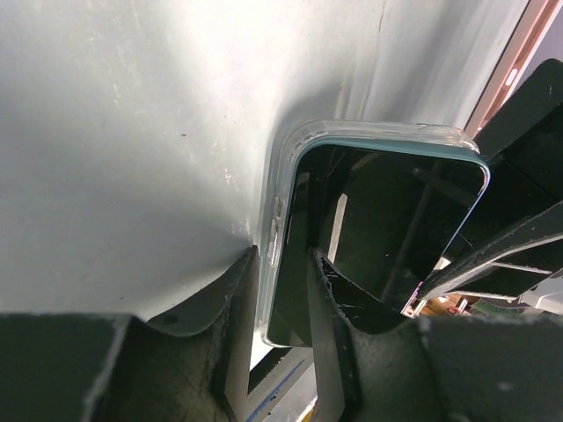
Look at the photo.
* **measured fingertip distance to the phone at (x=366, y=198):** 44 millimeters
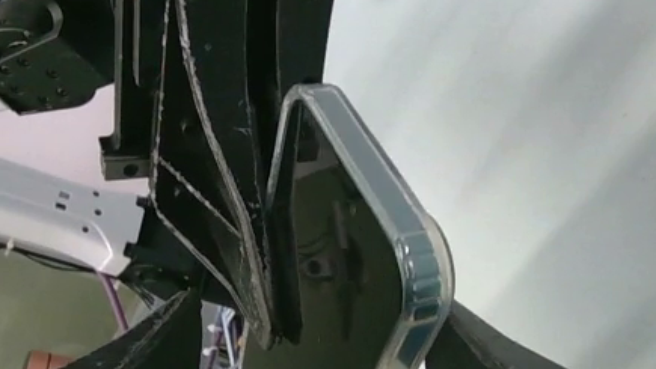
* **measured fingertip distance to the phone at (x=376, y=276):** 30 millimeters
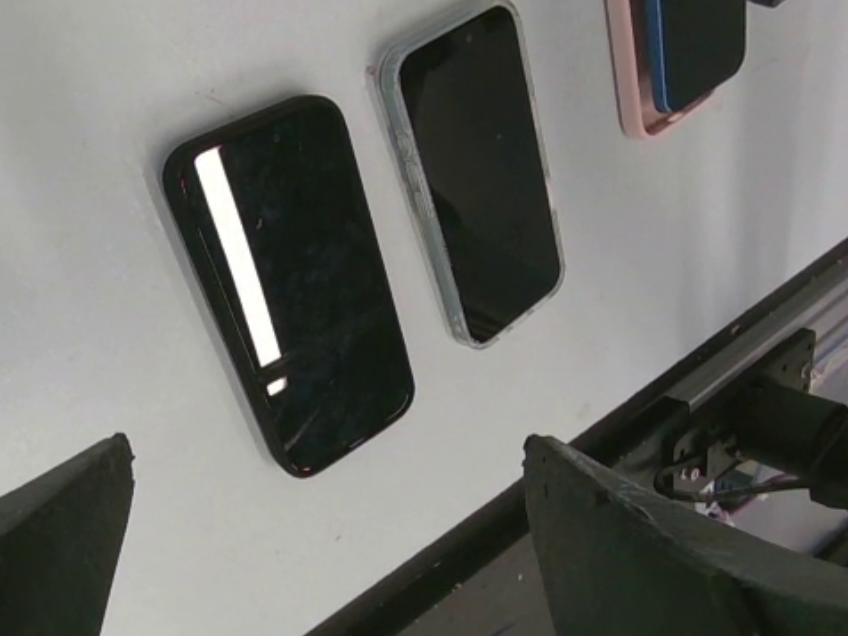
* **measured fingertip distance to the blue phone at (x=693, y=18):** 344 millimeters
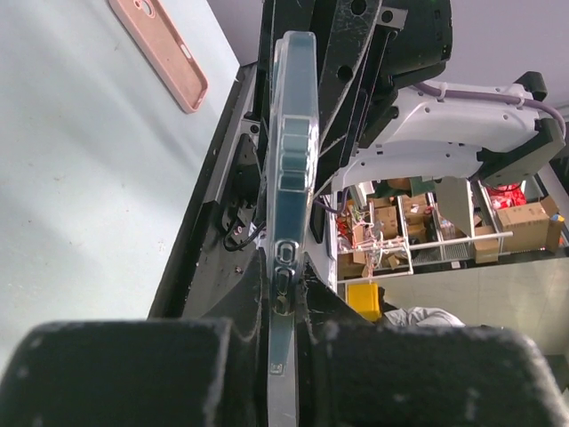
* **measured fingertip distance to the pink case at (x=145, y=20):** 377 millimeters
